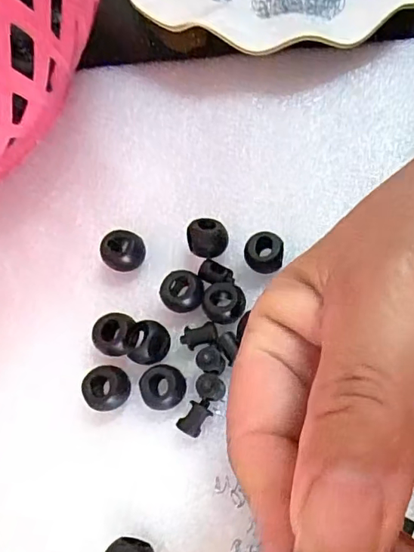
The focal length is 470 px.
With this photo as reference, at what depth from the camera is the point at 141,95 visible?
0.263 metres

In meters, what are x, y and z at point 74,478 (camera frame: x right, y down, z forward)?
(-0.050, 0.082, 0.199)

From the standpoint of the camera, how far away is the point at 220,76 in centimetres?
25.8

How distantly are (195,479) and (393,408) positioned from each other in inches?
4.99

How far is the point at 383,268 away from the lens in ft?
0.324

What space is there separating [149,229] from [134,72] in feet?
0.296

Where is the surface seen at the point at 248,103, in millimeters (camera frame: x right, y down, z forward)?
(25, -84, 248)

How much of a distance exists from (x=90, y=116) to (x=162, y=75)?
42mm

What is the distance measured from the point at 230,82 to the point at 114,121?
2.36 inches

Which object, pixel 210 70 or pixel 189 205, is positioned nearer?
pixel 189 205

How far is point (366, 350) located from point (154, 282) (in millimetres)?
147

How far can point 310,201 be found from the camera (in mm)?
221

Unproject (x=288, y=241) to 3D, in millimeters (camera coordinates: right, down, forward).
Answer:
(39, -15, 216)

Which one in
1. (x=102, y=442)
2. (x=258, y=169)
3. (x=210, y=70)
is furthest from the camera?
(x=210, y=70)

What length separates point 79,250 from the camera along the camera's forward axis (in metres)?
0.239

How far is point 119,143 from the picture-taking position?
25.6cm

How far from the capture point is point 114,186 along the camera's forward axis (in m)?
0.248

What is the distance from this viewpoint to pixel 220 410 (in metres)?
0.190

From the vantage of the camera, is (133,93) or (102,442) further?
(133,93)

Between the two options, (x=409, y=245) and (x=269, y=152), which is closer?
(x=409, y=245)

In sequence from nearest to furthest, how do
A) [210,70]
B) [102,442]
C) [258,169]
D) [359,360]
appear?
[359,360]
[102,442]
[258,169]
[210,70]

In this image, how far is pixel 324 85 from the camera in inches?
9.60

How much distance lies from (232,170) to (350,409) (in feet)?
0.565
